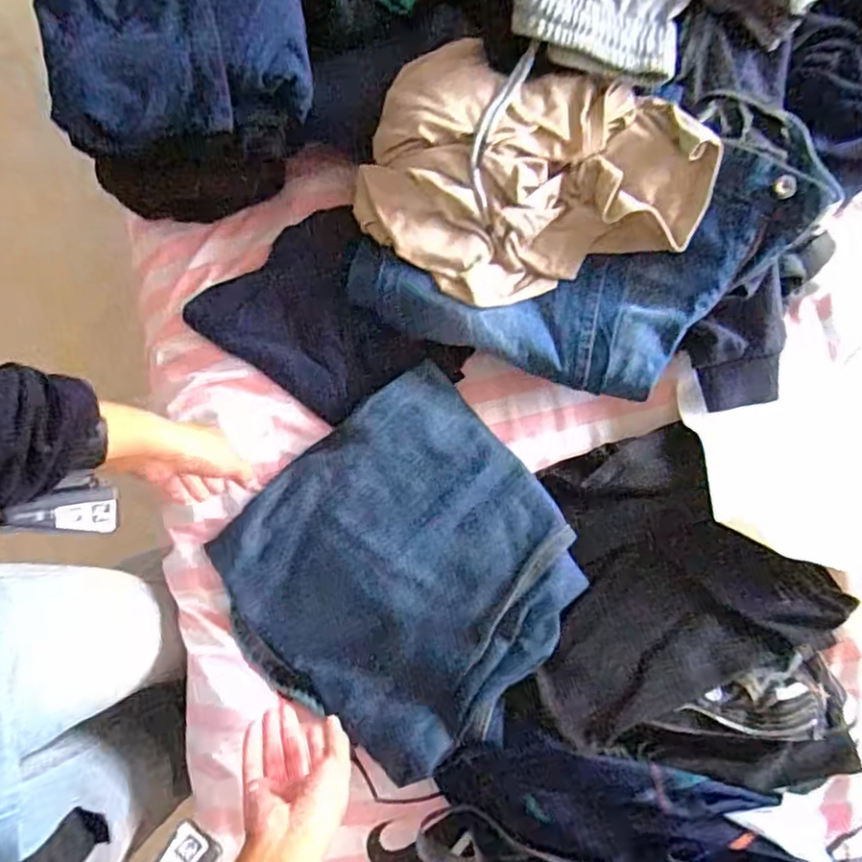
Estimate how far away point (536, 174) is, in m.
0.548
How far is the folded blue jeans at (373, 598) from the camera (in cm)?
58.4
